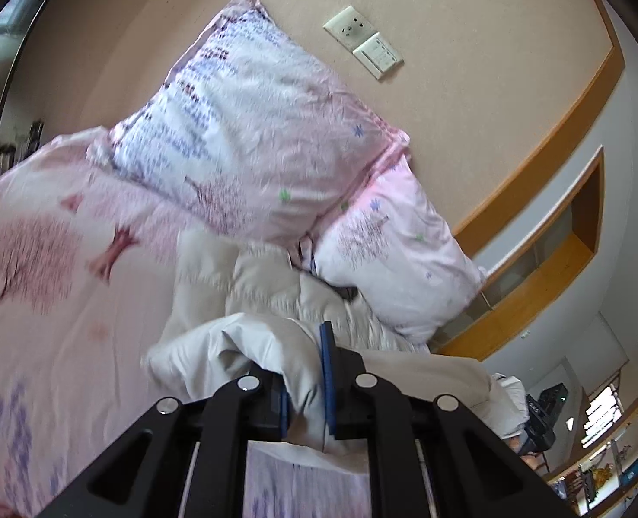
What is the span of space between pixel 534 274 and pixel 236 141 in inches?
81.92

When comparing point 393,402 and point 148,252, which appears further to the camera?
point 148,252

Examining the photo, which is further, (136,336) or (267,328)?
(136,336)

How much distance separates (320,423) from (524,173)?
96.2 cm

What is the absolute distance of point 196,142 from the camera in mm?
372

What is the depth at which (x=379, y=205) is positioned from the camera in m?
0.576

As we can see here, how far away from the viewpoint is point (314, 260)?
60.6 cm

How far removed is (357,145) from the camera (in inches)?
19.65

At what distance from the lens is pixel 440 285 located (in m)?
0.652

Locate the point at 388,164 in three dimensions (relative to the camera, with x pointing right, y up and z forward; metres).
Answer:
(0.157, 0.211, 0.554)

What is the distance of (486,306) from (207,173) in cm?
195.8

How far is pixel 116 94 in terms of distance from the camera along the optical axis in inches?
14.77

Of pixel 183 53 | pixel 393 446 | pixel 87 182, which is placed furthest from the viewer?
pixel 183 53

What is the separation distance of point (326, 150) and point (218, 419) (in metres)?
0.486

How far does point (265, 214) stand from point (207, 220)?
0.346 ft

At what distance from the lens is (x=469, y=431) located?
0.175ft

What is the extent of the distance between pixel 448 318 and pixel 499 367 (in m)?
1.673

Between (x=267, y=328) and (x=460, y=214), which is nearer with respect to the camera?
(x=267, y=328)

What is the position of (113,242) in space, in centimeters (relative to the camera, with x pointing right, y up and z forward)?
(-26.4, 2.4, 26.7)

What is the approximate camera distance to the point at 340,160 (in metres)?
0.497

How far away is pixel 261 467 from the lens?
0.207m

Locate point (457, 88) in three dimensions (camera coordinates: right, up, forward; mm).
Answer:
(351, 426, 492)

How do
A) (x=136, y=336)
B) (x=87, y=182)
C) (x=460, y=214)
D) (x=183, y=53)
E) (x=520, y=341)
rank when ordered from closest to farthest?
(x=136, y=336) → (x=87, y=182) → (x=183, y=53) → (x=460, y=214) → (x=520, y=341)
